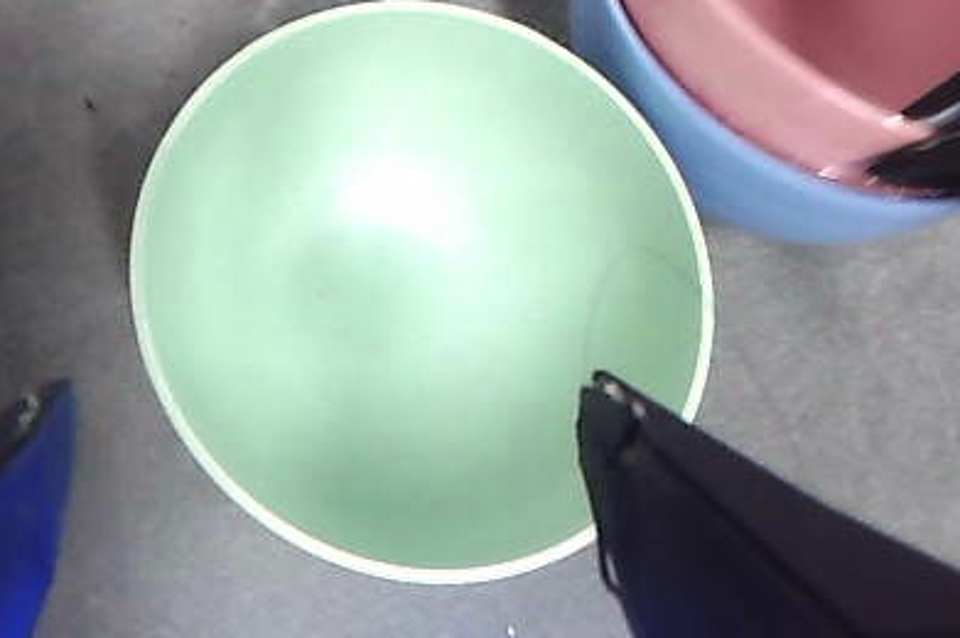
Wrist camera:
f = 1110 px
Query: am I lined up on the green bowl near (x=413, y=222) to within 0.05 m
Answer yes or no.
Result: No.
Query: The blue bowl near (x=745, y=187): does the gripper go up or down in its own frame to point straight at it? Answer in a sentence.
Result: In the tool frame, the vertical direction toward the blue bowl near (x=745, y=187) is down.
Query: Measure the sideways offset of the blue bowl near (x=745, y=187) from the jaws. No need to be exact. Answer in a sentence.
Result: Compared with the fingertips, the blue bowl near (x=745, y=187) sits off to the side by 0.11 m to the right.
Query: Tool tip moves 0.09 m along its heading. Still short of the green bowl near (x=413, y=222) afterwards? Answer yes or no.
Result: Yes.
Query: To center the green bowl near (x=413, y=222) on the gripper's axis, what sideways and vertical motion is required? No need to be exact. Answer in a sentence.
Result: In the tool frame, pointing the fingers straight at the green bowl near (x=413, y=222) calls for a shift of 0.03 m to the right and 0.06 m down.
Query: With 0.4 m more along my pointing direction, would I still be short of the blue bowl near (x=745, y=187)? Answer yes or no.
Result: No.
